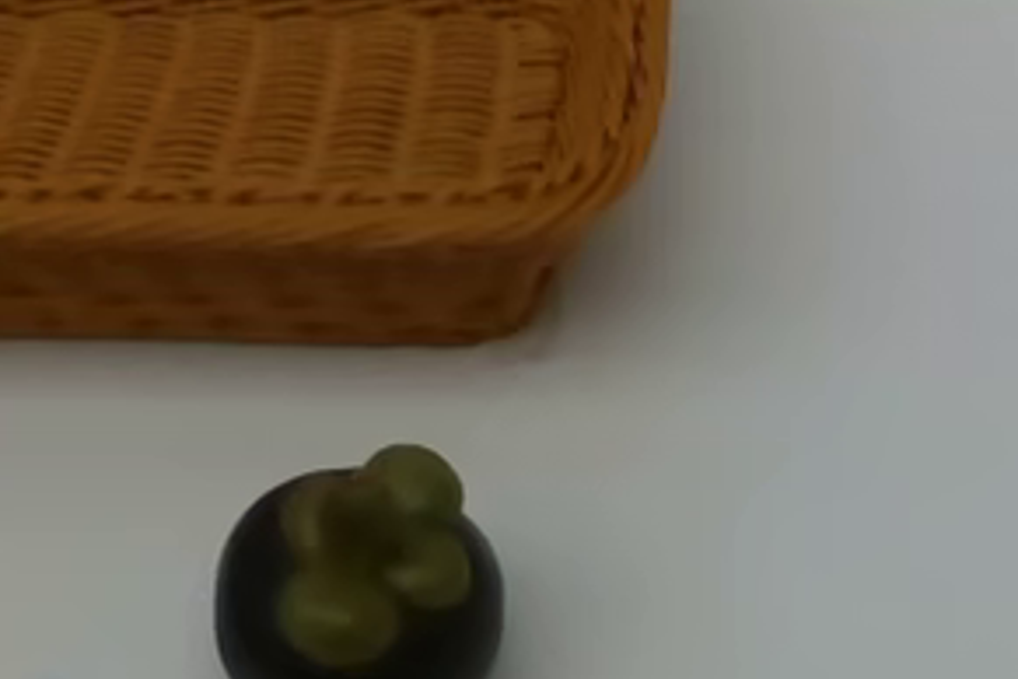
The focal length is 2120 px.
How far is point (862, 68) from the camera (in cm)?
63.0
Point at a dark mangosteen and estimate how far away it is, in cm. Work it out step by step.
Location: (358, 600)
Edges: (221, 656), (496, 564)
Span in pixels = √((496 - 221)² + (656 - 564)²) = 290 px
Real span ≈ 6.2 cm
Depth = focal length × real span / span in pixels = 2120 × 6.2 / 290 = 45.3 cm
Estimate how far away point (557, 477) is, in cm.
52.6
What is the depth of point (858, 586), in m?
0.494
